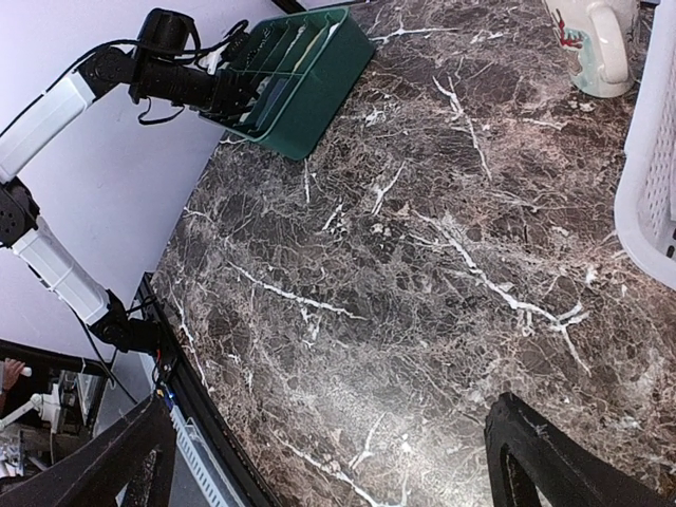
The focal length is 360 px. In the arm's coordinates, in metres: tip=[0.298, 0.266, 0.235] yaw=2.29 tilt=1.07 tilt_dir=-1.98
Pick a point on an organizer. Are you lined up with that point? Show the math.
Organizer: at (637, 227)
Going straight down, the gripper lands at: (500, 414)
Offset right in the picture ≈ 0.120 m
Offset up in the picture ≈ 0.081 m
Picture right, in the arm's axes = (cos(yaw), sin(yaw)) = (cos(2.29), sin(2.29)) = (-0.659, 0.752)
Picture up, in the arm's axes = (-sin(yaw), cos(yaw)) = (-0.752, -0.659)
Move = offset right · picture right + offset up · picture up = 0.120 · (-0.659, 0.752) + 0.081 · (-0.752, -0.659) = (-0.140, 0.037) m
New position = tip + move = (0.298, 0.266) + (-0.140, 0.037) = (0.158, 0.303) m
Length of the move = √((-0.140)² + 0.037²) = 0.145 m
Lined up (within 0.02 m)? 0.145 ≥ 0.02, so no
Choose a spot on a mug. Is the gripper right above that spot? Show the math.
Mug: at (597, 31)
Going straight down, the gripper lands at: (500, 414)
Offset right in the picture ≈ 0.160 m
Offset up in the picture ≈ 0.210 m
Picture right, in the arm's axes = (cos(yaw), sin(yaw)) = (cos(2.29), sin(2.29)) = (-0.659, 0.752)
Picture up, in the arm's axes = (-sin(yaw), cos(yaw)) = (-0.752, -0.659)
Move = offset right · picture right + offset up · picture up = 0.160 · (-0.659, 0.752) + 0.210 · (-0.752, -0.659) = (-0.263, -0.018) m
New position = tip + move = (0.298, 0.266) + (-0.263, -0.018) = (0.035, 0.248) m
Length of the move = √((-0.263)² + (-0.018)²) = 0.264 m
Lined up (within 0.02 m)? 0.264 ≥ 0.02, so no
